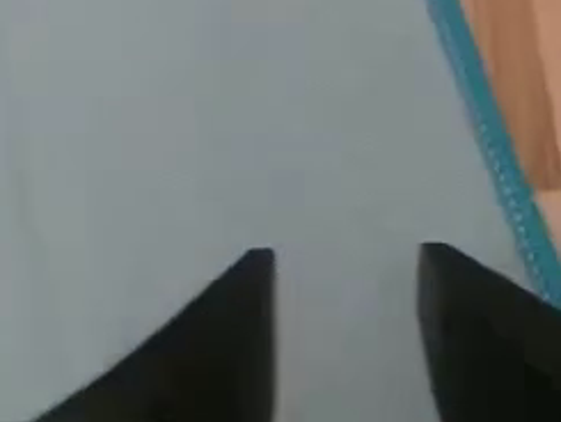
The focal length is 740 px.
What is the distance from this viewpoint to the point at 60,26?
0.174 meters

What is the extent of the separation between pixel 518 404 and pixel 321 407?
0.076 meters

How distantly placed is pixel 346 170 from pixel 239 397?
0.282ft

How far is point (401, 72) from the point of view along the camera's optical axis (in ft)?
0.498

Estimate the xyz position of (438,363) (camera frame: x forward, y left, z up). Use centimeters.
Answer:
(9.8, -2.0, -1.9)

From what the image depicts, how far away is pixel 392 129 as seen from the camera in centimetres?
15.0

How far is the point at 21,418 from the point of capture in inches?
6.31

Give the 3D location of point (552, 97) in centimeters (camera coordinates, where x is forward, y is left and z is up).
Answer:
(14.3, -5.3, 2.2)

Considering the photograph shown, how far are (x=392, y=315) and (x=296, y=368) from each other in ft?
0.070

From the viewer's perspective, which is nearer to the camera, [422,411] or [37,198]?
[422,411]

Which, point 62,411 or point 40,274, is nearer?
point 62,411

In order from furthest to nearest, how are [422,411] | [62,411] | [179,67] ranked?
[179,67] → [422,411] → [62,411]

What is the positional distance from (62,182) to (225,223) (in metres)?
0.040

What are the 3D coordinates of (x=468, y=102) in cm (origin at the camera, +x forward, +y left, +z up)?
(14.7, -3.8, 2.2)

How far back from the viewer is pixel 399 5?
0.154 m

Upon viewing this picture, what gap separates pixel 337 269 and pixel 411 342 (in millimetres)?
20

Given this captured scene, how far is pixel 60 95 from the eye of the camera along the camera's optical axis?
0.560 feet

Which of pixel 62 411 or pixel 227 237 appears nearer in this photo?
pixel 62 411

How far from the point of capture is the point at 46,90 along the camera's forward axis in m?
0.172

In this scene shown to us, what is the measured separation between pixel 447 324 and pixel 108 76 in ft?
0.352

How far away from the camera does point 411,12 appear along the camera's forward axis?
153 millimetres

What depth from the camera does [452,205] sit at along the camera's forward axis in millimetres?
145

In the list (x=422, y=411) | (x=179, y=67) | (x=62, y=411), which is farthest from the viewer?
(x=179, y=67)
